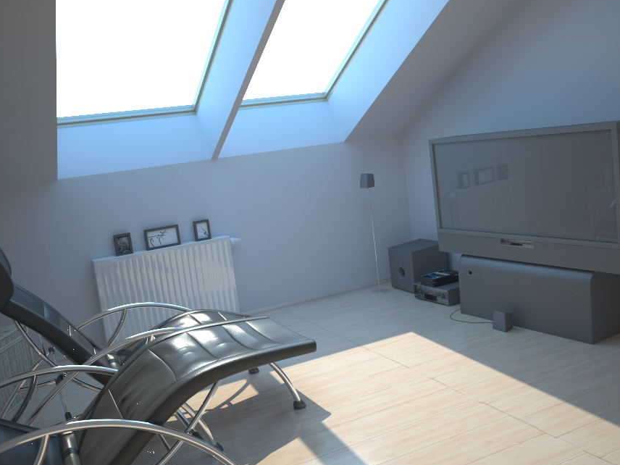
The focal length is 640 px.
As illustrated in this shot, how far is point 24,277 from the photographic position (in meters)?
5.17

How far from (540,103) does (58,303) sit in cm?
419

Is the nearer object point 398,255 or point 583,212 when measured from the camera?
point 583,212

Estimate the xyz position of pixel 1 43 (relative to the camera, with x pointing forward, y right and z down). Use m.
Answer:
(3.58, -1.75, -1.07)

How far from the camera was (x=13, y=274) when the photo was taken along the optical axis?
16.8ft

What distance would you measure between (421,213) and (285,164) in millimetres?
1521

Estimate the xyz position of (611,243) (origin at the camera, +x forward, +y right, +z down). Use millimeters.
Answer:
(4114, 1906, 70)

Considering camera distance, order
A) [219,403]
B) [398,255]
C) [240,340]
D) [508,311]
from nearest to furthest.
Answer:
1. [240,340]
2. [219,403]
3. [508,311]
4. [398,255]

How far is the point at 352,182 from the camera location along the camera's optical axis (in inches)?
254

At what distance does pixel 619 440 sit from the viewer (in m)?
3.09

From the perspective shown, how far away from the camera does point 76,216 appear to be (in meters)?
5.31

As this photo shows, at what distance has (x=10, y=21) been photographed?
11.3ft

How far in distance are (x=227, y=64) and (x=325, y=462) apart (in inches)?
123

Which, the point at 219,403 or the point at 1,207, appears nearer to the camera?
the point at 219,403

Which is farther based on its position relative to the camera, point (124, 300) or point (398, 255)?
point (398, 255)

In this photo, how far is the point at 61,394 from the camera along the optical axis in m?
3.67

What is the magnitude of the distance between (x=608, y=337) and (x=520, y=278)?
701 millimetres

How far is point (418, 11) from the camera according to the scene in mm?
4987

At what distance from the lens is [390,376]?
13.7 feet

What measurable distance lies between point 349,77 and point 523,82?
1665mm

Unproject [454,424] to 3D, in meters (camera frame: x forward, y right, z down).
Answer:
(3.43, 0.76, 1.01)

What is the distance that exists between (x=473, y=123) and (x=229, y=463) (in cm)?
400

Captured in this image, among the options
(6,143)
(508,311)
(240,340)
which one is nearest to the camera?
(240,340)
